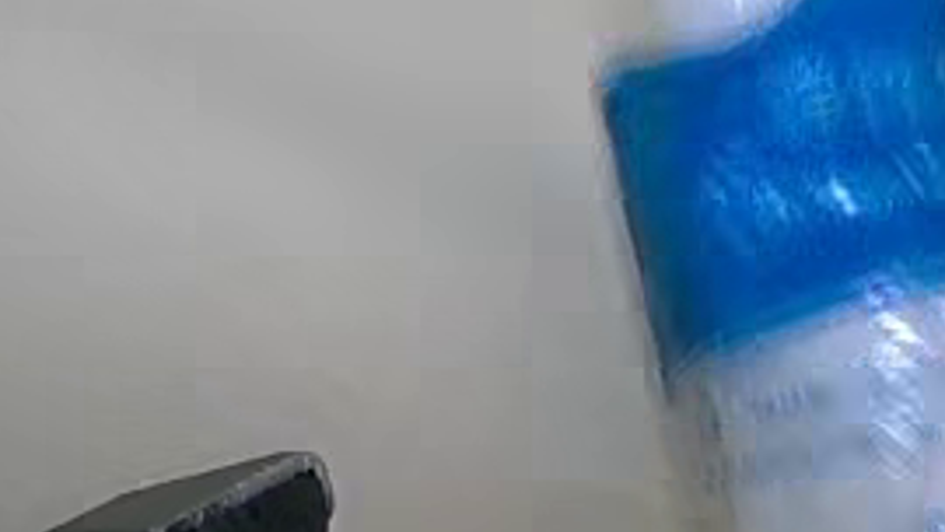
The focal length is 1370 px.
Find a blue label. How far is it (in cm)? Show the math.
Pixel: (820, 162)
Opposite edges: (778, 22), (844, 301)
Size in the image = sqrt((844 - 778)^2 + (301 - 22)^2) = 287 px
True size ≈ 2.8 cm
Distance from the camera = focal length * true size / size in the image = 1370 * 2.8 / 287 = 13.4 cm
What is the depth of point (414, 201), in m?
0.146
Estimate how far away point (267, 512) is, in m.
0.090
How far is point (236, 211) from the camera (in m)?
0.142
